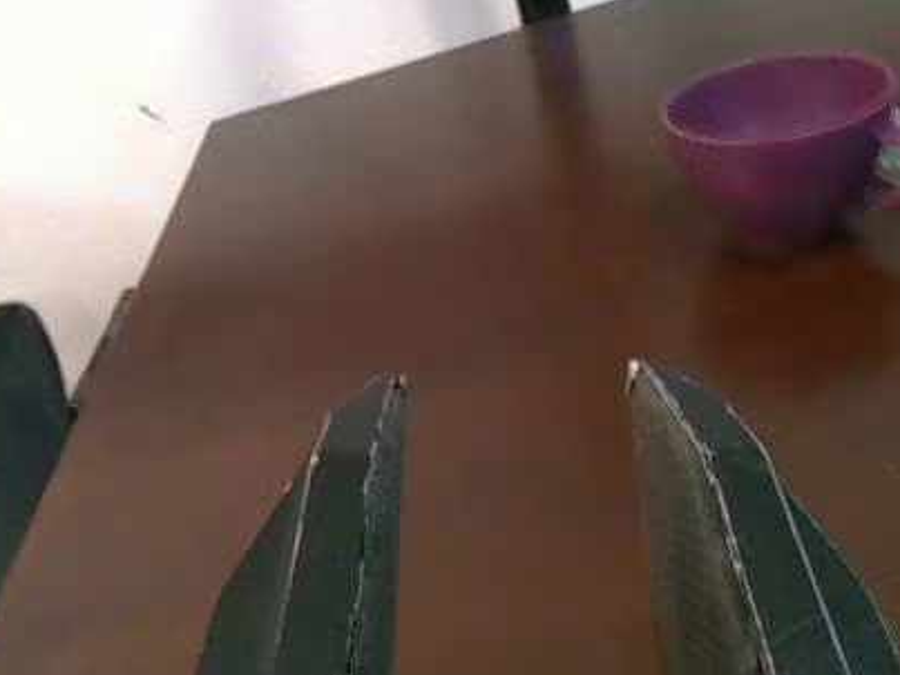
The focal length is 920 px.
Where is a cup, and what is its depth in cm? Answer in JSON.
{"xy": [800, 153], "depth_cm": 34.8}
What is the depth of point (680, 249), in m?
0.403
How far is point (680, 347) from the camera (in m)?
0.348
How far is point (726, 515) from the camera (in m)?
0.079
